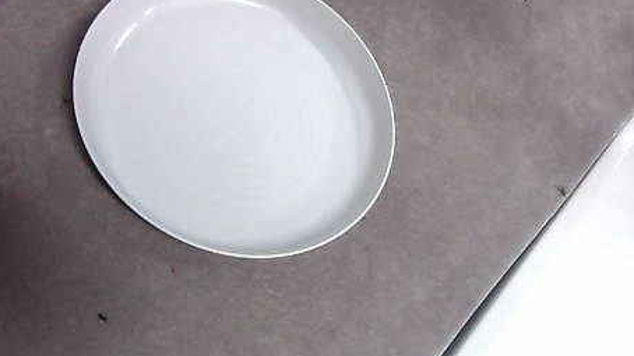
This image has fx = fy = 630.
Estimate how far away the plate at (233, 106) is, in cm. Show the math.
Actual size: about 18.8 cm
Edge pixels: (85, 36), (383, 185)
Size in pixels = sqrt((383 - 85)^2 + (185 - 36)^2) = 333 px
Distance = focal length * actual size / size in pixels = 630 * 18.8 / 333 = 35.6 cm
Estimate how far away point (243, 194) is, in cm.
36.9
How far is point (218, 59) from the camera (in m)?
0.386
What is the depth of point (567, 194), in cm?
46.3
